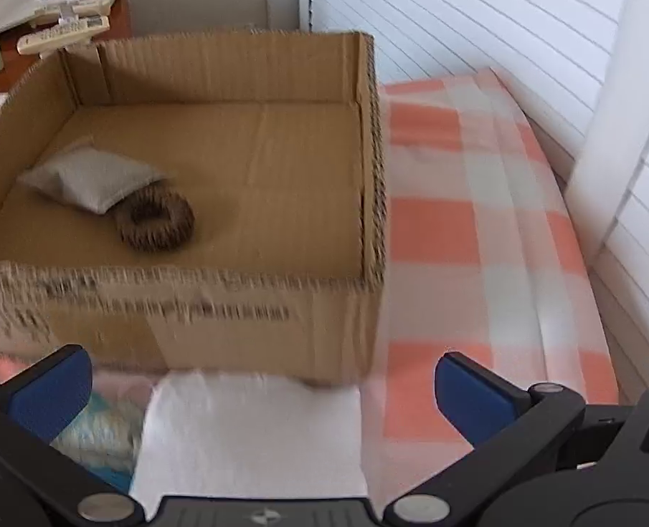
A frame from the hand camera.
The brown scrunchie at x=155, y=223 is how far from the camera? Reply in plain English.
In camera coordinates, the brown scrunchie at x=155, y=223 has a depth of 11.8 inches.
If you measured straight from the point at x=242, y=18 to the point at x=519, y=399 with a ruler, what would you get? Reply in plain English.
In the real scene, the point at x=242, y=18 and the point at x=519, y=399 are separated by 40.6 inches, point to point.
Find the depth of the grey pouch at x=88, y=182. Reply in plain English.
The camera is separated from the grey pouch at x=88, y=182 by 11.7 inches.
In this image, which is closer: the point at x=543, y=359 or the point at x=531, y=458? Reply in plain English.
Comparing how far the point at x=543, y=359 and the point at x=531, y=458 are from the camera, the nearer is the point at x=531, y=458.
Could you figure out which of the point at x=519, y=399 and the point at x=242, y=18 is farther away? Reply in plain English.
Comparing the point at x=519, y=399 with the point at x=242, y=18, the object at greater depth is the point at x=242, y=18.
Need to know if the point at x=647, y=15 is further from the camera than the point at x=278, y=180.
no
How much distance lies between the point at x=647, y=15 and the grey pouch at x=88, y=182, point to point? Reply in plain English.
The estimated distance from the grey pouch at x=88, y=182 to the point at x=647, y=15 is 13.8 inches.
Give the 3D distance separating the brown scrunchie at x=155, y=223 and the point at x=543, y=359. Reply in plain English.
The vector from the brown scrunchie at x=155, y=223 to the point at x=543, y=359 has a length of 9.1 inches.
